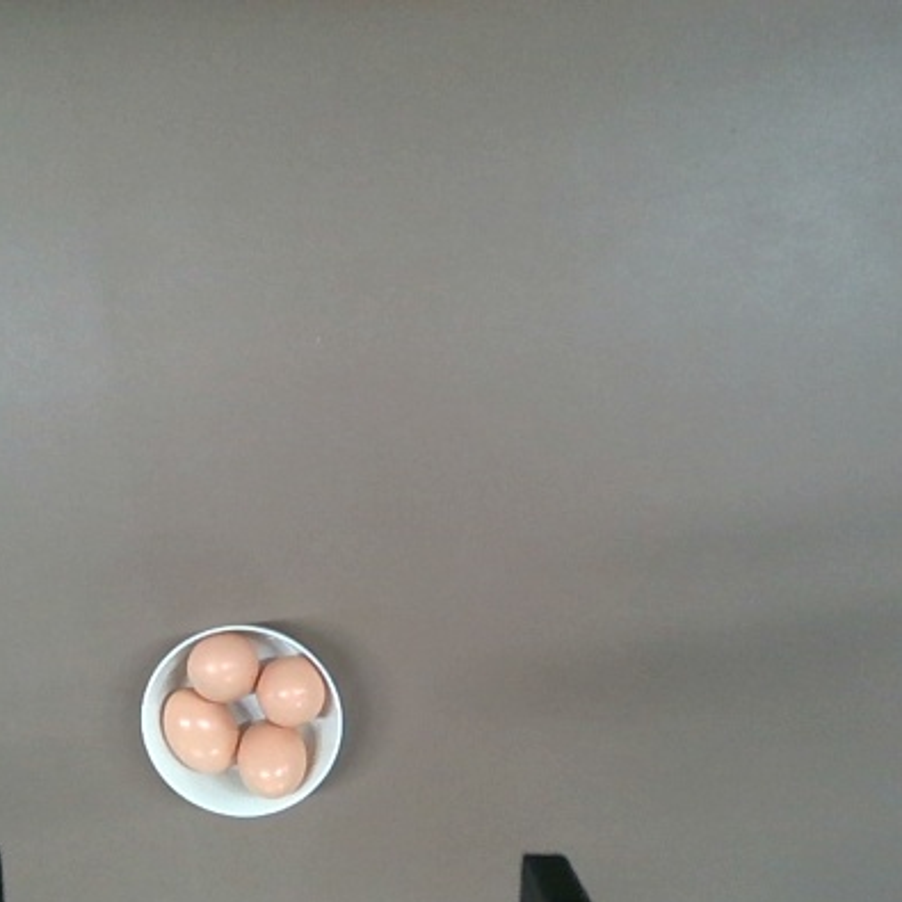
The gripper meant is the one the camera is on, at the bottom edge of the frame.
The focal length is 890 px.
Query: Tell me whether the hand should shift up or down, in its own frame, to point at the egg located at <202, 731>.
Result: Move down.
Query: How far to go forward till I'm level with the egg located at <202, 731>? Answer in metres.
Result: Approx. 0.350 metres.
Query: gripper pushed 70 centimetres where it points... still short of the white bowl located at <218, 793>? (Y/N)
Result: N
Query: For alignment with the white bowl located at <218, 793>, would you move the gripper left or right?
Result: Left for the white bowl located at <218, 793>.
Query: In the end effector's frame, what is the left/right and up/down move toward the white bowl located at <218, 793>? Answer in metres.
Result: It's 0.052 metres left and 0.129 metres down.
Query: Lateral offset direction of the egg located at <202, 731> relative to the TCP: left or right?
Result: From what I can see, left.
